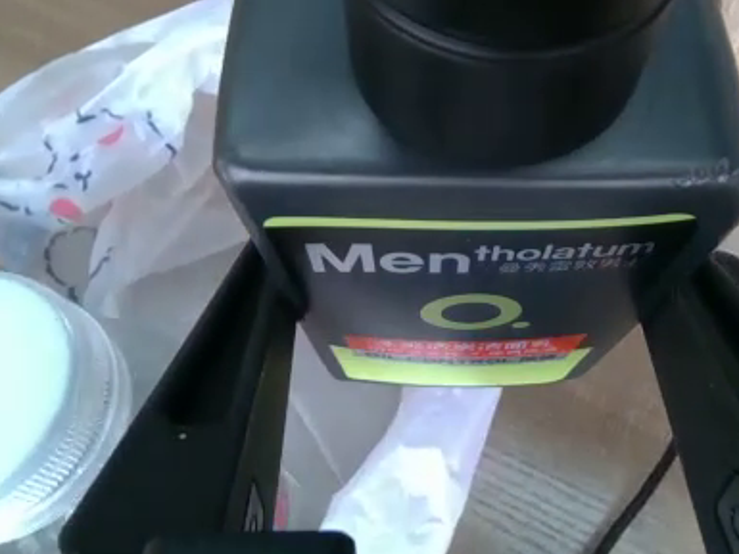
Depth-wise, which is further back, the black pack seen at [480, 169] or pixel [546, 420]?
Pixel [546, 420]
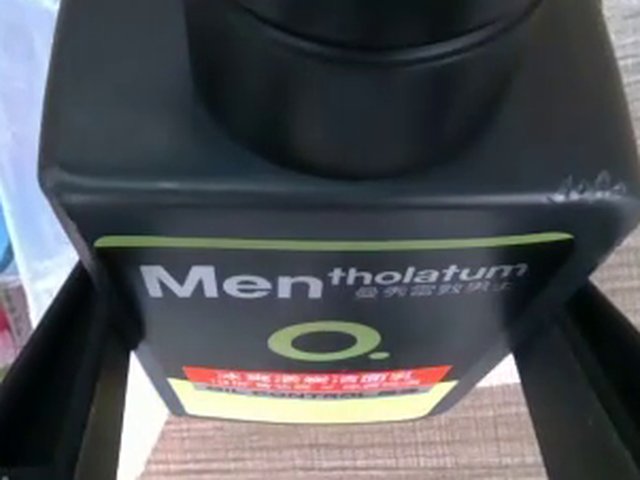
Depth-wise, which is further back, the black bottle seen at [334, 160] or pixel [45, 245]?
Pixel [45, 245]
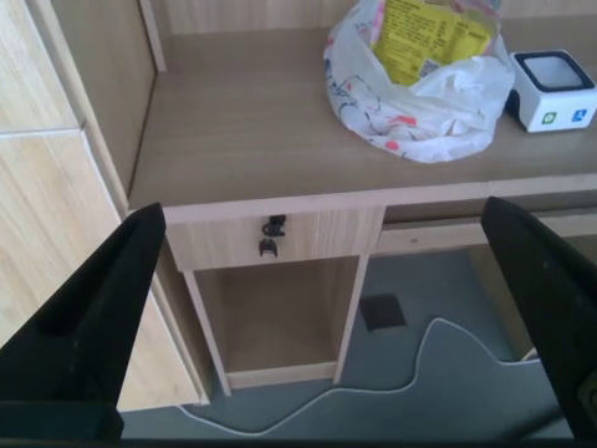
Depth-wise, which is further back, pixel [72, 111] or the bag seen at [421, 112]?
The bag seen at [421, 112]
